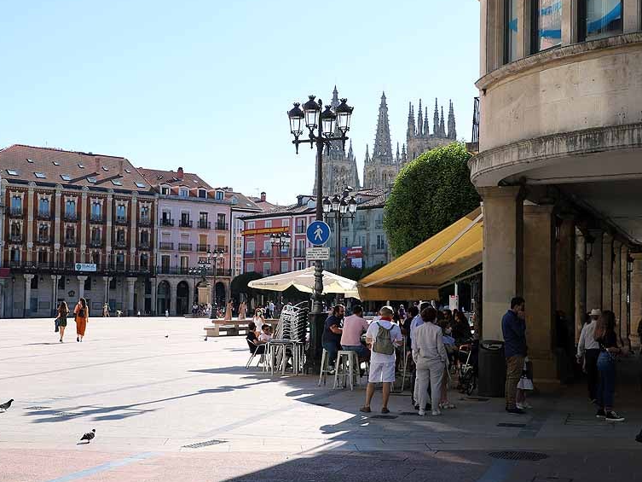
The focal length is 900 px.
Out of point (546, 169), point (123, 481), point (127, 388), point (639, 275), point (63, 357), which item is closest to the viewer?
point (123, 481)

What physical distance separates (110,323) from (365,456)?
63.6 m

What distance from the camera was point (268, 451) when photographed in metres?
10.2

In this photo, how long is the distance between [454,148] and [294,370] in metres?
36.8

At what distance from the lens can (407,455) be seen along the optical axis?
9948 millimetres

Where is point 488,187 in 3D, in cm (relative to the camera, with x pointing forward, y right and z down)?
(1650, 307, -98)

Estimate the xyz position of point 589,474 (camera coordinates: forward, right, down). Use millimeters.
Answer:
(8788, 2641, 2297)

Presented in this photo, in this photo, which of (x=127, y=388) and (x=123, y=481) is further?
(x=127, y=388)

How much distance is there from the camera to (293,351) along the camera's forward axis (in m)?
21.3

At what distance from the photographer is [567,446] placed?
1064 cm

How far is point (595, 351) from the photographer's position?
48.9ft

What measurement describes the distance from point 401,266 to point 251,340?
299 inches

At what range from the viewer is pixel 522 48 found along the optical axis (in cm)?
1429

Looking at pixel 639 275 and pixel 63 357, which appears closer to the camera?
pixel 63 357

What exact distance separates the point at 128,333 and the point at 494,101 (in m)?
36.6

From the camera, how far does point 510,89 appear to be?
46.2ft

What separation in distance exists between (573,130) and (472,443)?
4.68m

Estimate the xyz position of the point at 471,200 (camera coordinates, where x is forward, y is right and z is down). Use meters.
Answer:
(53.99, 8.97, -2.43)

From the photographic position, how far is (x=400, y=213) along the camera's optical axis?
57092 mm

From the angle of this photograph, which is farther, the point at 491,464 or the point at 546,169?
the point at 546,169

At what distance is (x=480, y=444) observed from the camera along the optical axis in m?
10.8

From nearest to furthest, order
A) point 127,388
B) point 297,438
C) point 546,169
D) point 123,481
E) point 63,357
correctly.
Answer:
point 123,481, point 297,438, point 546,169, point 127,388, point 63,357

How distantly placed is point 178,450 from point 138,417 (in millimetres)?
3061
